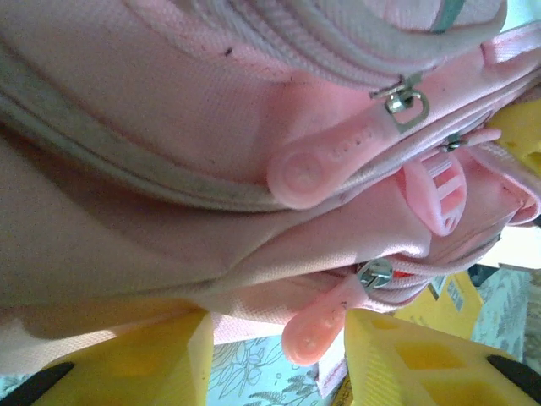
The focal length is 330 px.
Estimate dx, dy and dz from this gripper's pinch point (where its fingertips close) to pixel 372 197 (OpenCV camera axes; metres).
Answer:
(0.029, -0.036, 0.010)

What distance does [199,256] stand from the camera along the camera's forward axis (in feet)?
0.254

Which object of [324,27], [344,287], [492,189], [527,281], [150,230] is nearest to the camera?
[324,27]

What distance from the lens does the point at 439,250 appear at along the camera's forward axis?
121 millimetres

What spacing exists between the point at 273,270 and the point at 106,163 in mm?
47

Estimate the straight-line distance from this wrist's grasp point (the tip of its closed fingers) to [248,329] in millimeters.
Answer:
15

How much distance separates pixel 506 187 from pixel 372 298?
9.3cm

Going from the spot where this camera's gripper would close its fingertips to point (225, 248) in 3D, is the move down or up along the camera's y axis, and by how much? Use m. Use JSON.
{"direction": "up", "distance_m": 0.024}

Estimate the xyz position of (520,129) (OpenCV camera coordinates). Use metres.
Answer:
(0.115, -0.034, 0.152)

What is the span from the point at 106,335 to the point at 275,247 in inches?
1.96

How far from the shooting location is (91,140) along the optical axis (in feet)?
0.205

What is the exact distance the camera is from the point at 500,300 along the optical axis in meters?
0.454

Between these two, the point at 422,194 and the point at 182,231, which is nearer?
the point at 182,231

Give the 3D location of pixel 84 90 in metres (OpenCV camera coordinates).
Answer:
(-0.036, -0.021, 0.061)

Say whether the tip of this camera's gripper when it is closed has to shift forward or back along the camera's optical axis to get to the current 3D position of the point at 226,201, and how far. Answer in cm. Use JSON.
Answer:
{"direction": "back", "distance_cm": 1.8}

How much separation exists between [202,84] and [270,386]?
0.566 feet

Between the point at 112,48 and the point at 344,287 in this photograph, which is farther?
the point at 344,287

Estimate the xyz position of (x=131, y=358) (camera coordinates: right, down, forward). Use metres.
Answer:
(-0.029, 0.032, 0.067)

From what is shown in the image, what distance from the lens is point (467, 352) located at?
0.066m

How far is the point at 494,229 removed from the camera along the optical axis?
0.134 metres

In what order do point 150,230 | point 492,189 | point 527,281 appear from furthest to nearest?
point 527,281 → point 492,189 → point 150,230

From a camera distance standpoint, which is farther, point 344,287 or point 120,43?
point 344,287

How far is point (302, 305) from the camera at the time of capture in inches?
3.93

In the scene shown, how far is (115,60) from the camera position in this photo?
6.3 cm

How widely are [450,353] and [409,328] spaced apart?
1.1 centimetres

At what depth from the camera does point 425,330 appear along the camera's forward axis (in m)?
0.075

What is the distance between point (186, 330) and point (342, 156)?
0.054 metres
